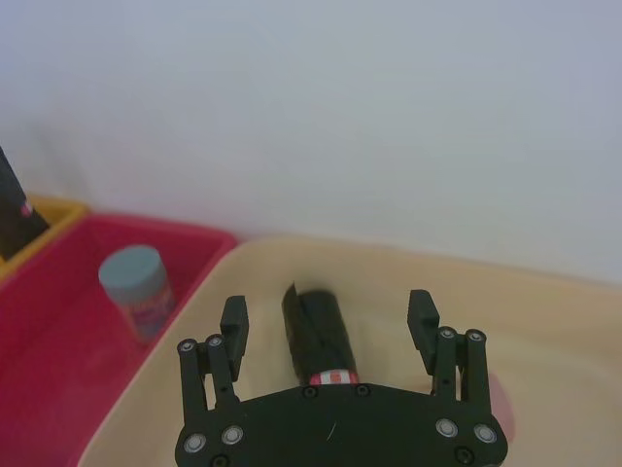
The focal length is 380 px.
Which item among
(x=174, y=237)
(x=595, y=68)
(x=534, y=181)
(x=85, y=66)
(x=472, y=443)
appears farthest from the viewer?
(x=174, y=237)

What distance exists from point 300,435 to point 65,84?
0.369 m

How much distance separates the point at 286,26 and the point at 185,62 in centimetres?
9.1

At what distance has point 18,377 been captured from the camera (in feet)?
1.066

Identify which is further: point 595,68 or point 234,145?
point 234,145

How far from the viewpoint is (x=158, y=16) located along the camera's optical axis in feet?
0.900

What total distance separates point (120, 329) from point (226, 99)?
0.779 feet

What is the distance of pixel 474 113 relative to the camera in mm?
244

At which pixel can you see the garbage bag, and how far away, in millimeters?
[319, 333], 303 millimeters

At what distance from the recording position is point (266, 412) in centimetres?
10.9

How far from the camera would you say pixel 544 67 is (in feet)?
0.706

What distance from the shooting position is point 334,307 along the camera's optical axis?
1.095 ft

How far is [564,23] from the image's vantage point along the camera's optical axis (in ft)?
0.655

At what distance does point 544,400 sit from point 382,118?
0.816ft

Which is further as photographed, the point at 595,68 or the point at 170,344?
the point at 170,344

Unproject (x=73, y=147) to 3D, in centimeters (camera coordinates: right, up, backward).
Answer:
(-24.0, 8.6, -37.8)

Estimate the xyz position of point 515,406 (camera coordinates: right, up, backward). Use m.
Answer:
(0.156, -0.133, -0.290)

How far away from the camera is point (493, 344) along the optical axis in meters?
0.325
